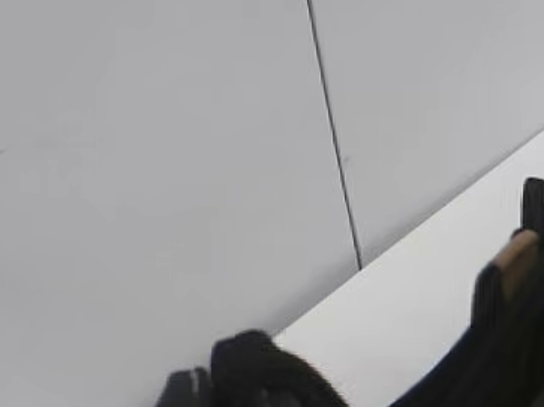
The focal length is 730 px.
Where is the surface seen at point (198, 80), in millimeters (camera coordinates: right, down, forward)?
(-48, -80, 477)

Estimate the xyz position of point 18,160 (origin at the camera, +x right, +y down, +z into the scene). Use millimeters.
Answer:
(-144, -24, 410)

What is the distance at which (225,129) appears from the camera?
503 mm

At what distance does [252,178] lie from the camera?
1.743 ft

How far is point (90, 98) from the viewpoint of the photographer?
430 millimetres

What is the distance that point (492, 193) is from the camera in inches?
26.65

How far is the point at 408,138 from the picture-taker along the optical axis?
63.0 centimetres

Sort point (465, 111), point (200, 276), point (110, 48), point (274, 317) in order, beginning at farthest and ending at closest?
point (465, 111) > point (274, 317) > point (200, 276) > point (110, 48)

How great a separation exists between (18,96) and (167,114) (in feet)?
0.33

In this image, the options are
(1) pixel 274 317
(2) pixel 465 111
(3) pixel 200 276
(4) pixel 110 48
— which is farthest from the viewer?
(2) pixel 465 111

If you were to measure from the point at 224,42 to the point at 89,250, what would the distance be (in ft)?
0.53

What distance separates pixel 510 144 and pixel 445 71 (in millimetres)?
136

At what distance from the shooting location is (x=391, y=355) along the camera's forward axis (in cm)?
53.2

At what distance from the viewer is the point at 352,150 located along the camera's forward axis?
0.59 metres

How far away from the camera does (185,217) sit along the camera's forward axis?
501 millimetres

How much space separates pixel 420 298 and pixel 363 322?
1.93 inches

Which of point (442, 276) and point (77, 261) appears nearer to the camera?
point (77, 261)

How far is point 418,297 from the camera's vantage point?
0.58 metres

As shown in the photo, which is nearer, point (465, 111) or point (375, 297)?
point (375, 297)

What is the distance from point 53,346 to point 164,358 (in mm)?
91

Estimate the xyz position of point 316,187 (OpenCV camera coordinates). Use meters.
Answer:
(0.035, -0.012, 0.577)

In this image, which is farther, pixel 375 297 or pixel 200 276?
pixel 375 297
